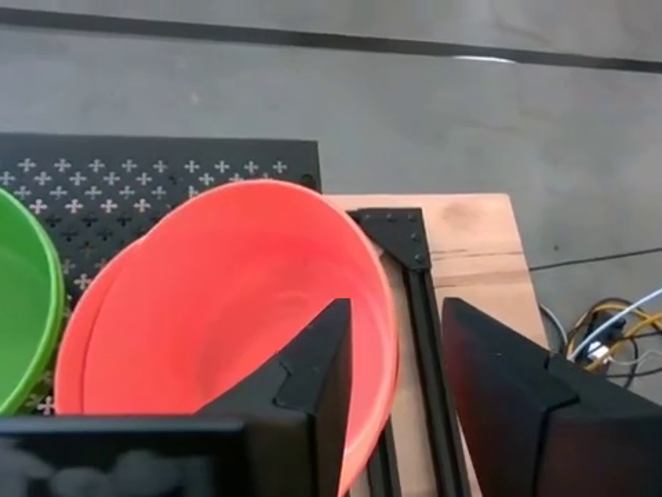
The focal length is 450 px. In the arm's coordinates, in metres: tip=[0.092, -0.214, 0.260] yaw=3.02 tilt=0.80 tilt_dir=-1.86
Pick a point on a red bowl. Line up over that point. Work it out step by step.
Red bowl: at (203, 298)
Going straight down, the gripper lands at: (345, 387)
Gap right in the picture ≈ -0.064 m
Gap up in the picture ≈ 0.028 m
Picture right, in the arm's axes = (cos(yaw), sin(yaw)) = (cos(3.02), sin(3.02)) = (-0.993, 0.121)
Picture up, in the arm's axes = (-sin(yaw), cos(yaw)) = (-0.121, -0.993)
Move = gap right × picture right + gap up × picture up = -0.064 × (-0.993, 0.121) + 0.028 × (-0.121, -0.993) = (0.060, -0.036) m
Target = tip + move = (0.092, -0.214) + (0.060, -0.036) = (0.152, -0.250) m
Distance to move = √(0.060² + (-0.036)²) = 0.070 m
Already lined up (within 0.02 m)? 0.070 ≥ 0.02, so no
